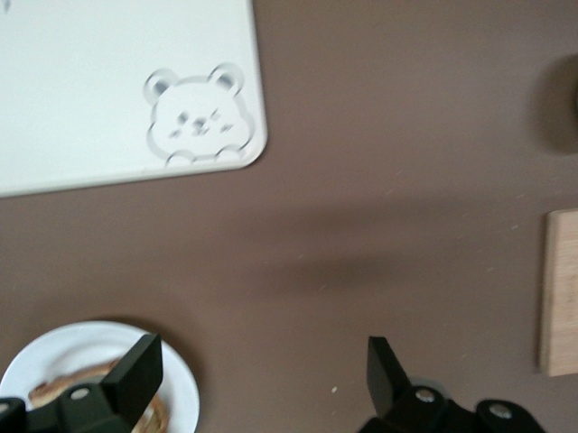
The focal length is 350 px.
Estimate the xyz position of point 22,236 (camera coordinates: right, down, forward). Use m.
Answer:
(-0.310, 0.022, 0.399)

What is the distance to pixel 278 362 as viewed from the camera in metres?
0.460

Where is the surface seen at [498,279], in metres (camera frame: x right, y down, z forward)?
(0.280, 0.083, 0.471)

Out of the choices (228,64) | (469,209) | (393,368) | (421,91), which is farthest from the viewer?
(469,209)

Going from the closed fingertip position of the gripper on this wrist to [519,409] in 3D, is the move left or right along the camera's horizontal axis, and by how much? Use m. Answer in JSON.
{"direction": "right", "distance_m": 0.074}

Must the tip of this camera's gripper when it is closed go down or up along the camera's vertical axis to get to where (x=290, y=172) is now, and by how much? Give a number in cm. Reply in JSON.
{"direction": "up", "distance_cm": 11.4}

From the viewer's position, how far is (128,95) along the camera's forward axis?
37.8 cm

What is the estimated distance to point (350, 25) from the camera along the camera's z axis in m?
0.393

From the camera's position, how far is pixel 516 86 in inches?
16.71

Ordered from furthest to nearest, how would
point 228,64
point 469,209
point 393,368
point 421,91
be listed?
point 469,209, point 421,91, point 228,64, point 393,368

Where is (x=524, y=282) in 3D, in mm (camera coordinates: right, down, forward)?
(320, 89, 476)

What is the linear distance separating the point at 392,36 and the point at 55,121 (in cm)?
38.7

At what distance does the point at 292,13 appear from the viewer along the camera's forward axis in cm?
38.4

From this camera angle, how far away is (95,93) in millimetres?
374

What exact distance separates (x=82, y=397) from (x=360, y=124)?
38.1 cm

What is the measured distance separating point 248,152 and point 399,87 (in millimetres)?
193

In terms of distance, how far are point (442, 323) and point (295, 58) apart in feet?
1.283

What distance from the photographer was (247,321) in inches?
17.54

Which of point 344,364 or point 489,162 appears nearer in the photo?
point 489,162

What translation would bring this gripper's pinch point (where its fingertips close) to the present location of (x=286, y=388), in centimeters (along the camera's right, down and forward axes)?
(0.5, 17.0, 30.5)

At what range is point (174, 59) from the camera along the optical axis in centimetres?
37.7

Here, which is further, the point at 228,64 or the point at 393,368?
the point at 228,64

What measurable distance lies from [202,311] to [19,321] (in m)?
0.218

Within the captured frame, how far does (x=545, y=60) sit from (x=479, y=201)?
0.185 metres

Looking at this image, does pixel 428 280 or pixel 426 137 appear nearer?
pixel 426 137

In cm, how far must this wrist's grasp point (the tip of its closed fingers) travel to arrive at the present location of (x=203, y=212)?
27.6

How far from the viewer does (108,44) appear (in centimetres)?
36.7
